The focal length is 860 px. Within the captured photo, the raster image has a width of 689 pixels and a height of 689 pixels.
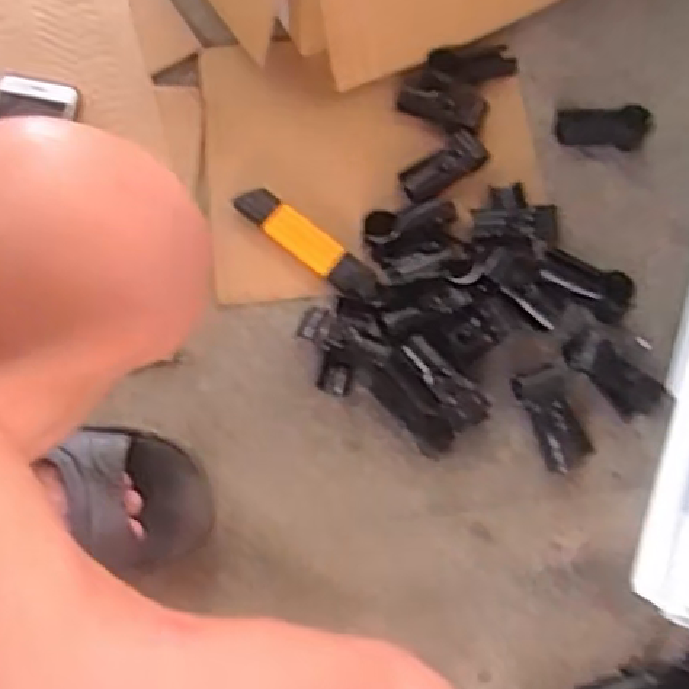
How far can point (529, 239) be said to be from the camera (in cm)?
74.4

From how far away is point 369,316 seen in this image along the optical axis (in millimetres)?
722

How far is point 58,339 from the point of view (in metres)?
0.298

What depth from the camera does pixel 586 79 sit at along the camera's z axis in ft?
2.630

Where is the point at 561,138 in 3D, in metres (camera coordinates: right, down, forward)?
(0.201, -0.194, 0.786)

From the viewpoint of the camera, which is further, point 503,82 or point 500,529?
point 503,82

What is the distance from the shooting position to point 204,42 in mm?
794

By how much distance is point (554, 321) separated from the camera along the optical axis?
28.79 inches

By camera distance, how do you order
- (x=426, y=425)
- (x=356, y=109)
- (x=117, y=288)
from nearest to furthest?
(x=117, y=288), (x=426, y=425), (x=356, y=109)

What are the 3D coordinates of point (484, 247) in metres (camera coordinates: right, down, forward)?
(0.120, -0.086, 0.737)

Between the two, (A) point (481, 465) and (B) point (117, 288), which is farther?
(A) point (481, 465)

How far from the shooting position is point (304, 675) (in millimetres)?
195

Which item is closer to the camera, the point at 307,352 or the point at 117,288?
the point at 117,288

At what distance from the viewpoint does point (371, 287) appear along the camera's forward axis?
2.379 feet

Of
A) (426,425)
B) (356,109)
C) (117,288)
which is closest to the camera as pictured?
(117,288)

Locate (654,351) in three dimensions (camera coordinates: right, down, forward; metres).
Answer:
(0.265, 0.001, 0.752)

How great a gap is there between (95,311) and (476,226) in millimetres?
496

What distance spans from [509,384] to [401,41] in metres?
0.318

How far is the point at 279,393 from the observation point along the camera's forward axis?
0.720 m

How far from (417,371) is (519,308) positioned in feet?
0.350

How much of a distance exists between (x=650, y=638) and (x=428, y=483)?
196 millimetres

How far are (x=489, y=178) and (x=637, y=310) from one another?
17.1 cm

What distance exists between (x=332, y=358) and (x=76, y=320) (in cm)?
42.7
